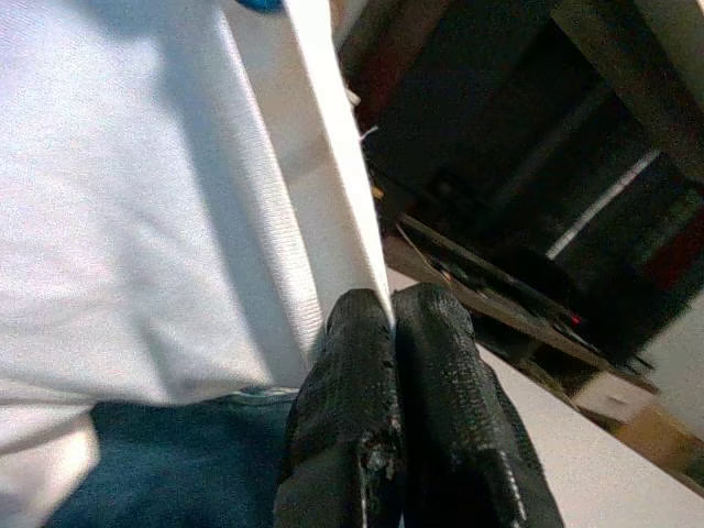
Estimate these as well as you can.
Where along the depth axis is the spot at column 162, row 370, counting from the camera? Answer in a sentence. From where the picture was taken, the spot at column 162, row 370 is about 10.3 cm away.
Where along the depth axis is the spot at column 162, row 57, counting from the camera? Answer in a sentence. From where the picture was taken, the spot at column 162, row 57 is about 9.1 cm away.
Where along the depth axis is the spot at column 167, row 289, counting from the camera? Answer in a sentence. From where the picture was taken, the spot at column 167, row 289 is about 10.1 cm away.
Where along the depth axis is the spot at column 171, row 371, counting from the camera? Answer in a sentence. From where the picture was taken, the spot at column 171, row 371 is about 10.3 cm away.
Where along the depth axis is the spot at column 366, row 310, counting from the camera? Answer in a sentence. From where the picture was taken, the spot at column 366, row 310 is about 8.1 cm away.
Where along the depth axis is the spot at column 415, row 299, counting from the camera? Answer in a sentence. From where the picture was taken, the spot at column 415, row 299 is about 8.6 cm away.
